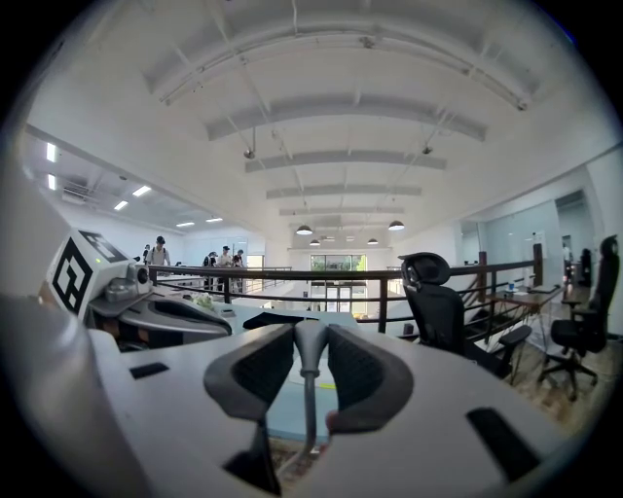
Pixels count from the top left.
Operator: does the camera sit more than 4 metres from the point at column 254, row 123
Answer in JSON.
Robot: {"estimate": false}
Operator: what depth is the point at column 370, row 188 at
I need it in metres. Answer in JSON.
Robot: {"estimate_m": 4.55}
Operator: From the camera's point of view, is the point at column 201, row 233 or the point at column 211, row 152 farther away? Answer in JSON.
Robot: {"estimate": "point at column 201, row 233"}
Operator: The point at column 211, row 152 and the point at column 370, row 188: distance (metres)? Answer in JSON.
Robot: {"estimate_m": 4.59}
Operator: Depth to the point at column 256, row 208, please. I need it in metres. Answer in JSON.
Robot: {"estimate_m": 4.82}
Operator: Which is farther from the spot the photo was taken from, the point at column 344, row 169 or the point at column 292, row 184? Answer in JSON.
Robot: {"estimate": "point at column 292, row 184"}
